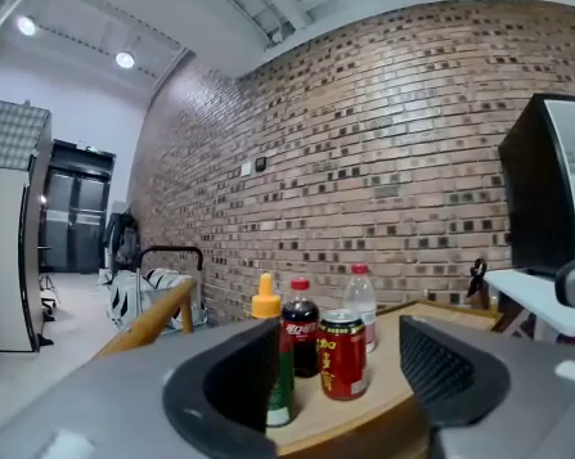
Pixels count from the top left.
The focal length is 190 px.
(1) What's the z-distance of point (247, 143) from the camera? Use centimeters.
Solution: approx. 145.5cm
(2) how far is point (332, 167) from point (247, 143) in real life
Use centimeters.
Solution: approx. 80.0cm
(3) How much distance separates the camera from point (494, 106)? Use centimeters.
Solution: approx. 45.0cm
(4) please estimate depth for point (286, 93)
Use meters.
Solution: approx. 1.247m
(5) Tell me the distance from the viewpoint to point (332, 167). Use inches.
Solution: approx. 38.3in
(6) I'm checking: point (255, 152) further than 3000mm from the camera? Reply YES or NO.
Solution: NO
